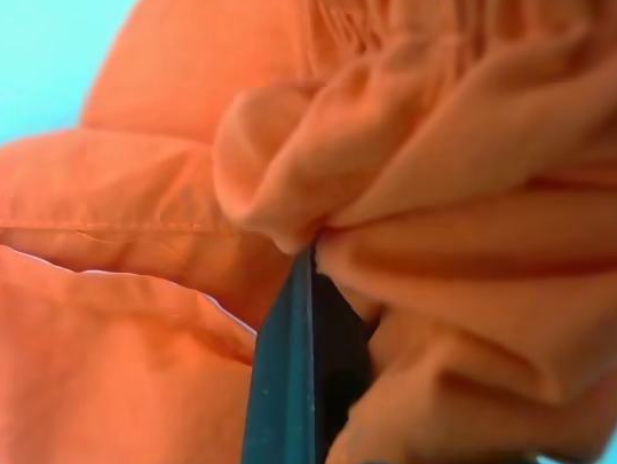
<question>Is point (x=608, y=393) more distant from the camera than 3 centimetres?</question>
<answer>yes</answer>
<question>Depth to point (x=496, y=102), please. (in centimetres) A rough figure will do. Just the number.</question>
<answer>6</answer>
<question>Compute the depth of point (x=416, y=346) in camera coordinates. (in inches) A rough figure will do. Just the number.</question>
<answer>3</answer>
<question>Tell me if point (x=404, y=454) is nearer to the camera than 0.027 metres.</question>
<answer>no</answer>
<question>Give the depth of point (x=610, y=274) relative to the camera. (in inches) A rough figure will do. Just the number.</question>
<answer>3</answer>
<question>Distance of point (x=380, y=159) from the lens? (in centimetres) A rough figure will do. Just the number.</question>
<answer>7</answer>
